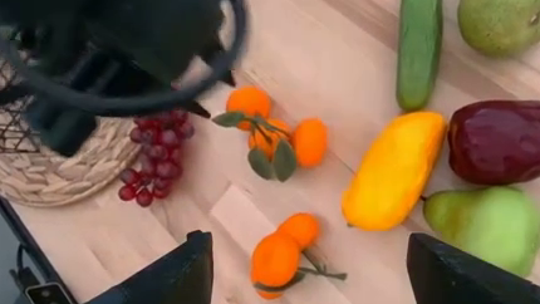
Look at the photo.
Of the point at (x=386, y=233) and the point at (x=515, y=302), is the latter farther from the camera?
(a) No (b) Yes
a

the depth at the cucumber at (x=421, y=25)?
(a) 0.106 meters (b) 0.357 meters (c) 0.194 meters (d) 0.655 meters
b

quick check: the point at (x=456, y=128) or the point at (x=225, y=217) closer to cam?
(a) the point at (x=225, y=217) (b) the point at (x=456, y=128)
b

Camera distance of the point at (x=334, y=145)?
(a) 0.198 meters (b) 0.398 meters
b

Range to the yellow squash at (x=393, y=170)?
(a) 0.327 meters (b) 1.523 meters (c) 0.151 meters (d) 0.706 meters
a

